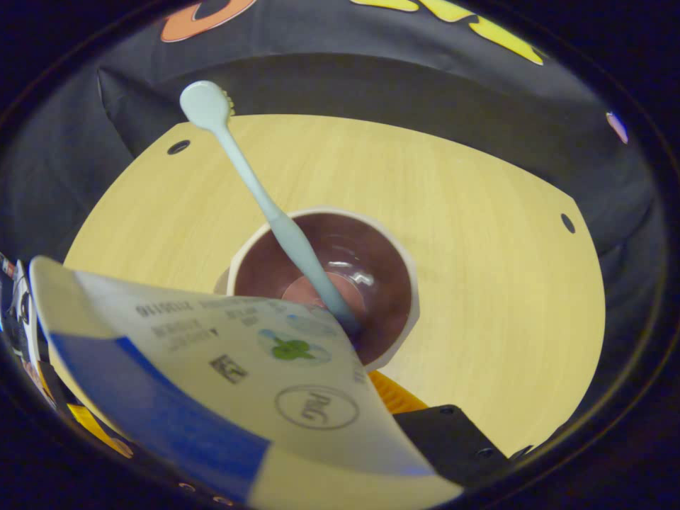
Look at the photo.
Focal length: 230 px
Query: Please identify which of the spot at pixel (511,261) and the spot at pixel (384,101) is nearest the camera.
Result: The spot at pixel (511,261).
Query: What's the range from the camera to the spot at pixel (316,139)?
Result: 32.7 centimeters.
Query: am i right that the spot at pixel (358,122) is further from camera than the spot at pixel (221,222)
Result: Yes.
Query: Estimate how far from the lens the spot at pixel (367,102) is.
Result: 33.1 centimeters.
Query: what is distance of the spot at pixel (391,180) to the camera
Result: 28.9 centimeters.
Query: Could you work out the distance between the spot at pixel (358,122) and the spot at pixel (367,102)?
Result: 5.3 centimeters.
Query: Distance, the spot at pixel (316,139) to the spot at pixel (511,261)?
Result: 35.9 centimeters.
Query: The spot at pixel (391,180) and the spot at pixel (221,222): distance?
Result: 22.7 centimeters.
